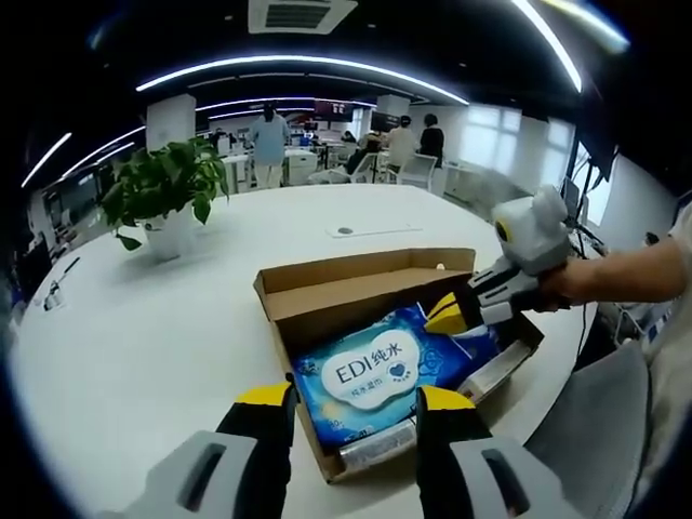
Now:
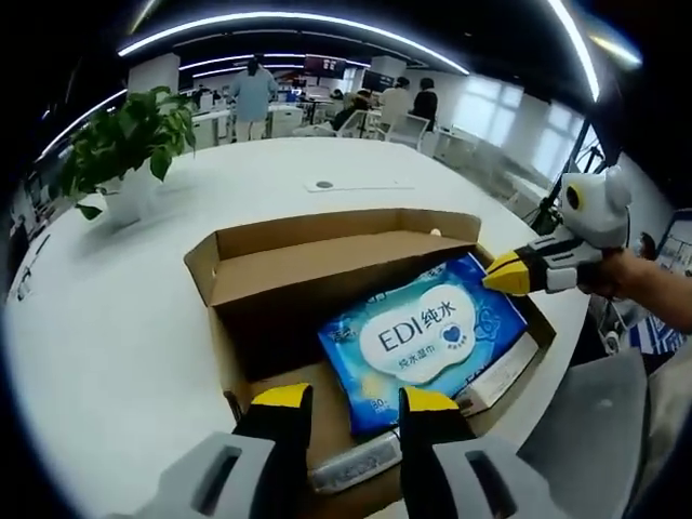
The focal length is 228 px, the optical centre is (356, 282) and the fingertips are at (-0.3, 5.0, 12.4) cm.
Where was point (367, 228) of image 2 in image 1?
[385, 266]
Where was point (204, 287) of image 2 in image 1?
[266, 308]
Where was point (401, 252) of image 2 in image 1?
[410, 283]
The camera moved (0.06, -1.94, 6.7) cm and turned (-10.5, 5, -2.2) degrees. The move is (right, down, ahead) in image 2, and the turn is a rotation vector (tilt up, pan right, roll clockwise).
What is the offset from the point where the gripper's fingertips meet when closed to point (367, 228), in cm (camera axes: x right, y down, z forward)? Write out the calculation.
Match in image 1: (385, 266)
Lens distortion: small
Corrected for the turn = (385, 266) rotated by (10.5, -5, 2.2) degrees = (367, 224)
Disparity in y = 224 - 228 = -4 px, too small to triangulate
Depth by eye ≈ 34.9 cm
Right of the camera ≈ 1.6 cm
Down from the camera ≈ -8.4 cm
Offset = (right, down, depth) - fingertips = (1.6, -8.4, 34.9) - (-0.3, 5.0, 12.4) = (1.9, -13.4, 22.5) cm
Between the fingers? no
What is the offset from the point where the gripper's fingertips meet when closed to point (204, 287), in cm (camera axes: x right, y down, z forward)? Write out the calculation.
Match in image 1: (266, 308)
Lens distortion: too large to triangulate
Depth by eye ≈ 14.0 cm
Right of the camera ≈ -11.1 cm
Down from the camera ≈ 0.3 cm
Offset = (right, down, depth) - fingertips = (-11.1, 0.3, 14.0) - (-0.3, 5.0, 12.4) = (-10.8, -4.7, 1.6) cm
Between the fingers? no
